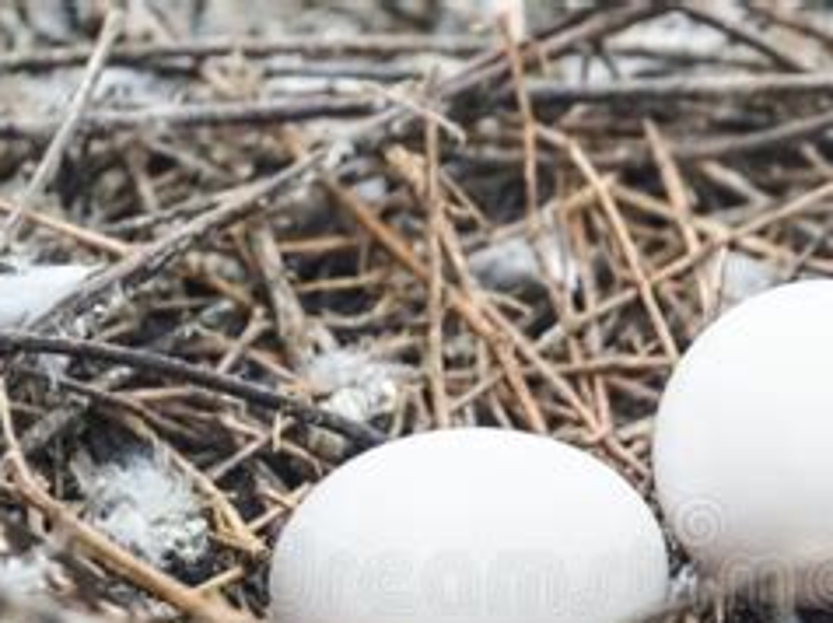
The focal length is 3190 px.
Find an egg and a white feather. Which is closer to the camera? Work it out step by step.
Egg: at (470, 554), depth: about 31.6 cm
White feather: at (8, 299), depth: about 34.9 cm
Compare the depths: 31.6 < 34.9
Closer to the camera: egg
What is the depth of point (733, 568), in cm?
33.4
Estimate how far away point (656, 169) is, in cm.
39.6
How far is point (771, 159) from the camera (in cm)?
39.8
